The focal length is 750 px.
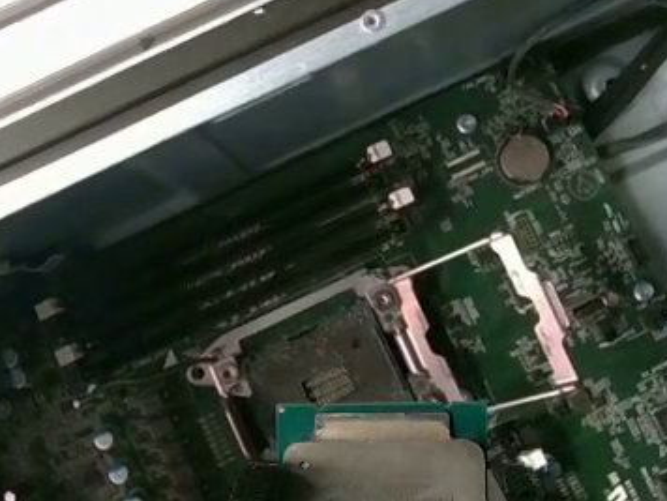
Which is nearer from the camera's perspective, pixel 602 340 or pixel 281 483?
pixel 281 483

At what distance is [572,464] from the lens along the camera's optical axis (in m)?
0.307

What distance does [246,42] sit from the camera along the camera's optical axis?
16.3 cm

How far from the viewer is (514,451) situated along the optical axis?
0.974ft

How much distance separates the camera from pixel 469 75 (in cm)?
31.1

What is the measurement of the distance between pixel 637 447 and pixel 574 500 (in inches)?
1.33

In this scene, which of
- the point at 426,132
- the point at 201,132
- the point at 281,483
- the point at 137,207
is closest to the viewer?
the point at 281,483

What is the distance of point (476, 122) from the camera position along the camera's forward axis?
0.310 m

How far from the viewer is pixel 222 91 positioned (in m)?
0.164

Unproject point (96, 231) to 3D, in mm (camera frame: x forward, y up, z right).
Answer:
(301, 8, -96)

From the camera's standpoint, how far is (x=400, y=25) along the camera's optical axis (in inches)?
6.46

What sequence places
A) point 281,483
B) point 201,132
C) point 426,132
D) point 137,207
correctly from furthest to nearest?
point 426,132 → point 137,207 → point 201,132 → point 281,483

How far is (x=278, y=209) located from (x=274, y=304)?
0.130 ft

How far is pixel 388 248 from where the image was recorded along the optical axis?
31.1cm

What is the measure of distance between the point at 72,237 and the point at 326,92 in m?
0.124

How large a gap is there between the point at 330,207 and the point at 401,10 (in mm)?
152

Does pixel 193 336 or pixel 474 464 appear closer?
pixel 474 464

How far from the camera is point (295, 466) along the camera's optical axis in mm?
156

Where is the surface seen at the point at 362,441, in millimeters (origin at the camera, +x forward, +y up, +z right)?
(160, -40, 6)

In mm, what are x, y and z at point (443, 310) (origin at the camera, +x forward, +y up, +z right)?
(310, -25, 45)

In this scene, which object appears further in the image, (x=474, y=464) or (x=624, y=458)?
(x=624, y=458)

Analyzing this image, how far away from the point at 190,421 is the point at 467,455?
179 millimetres

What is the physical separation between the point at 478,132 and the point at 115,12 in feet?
0.579
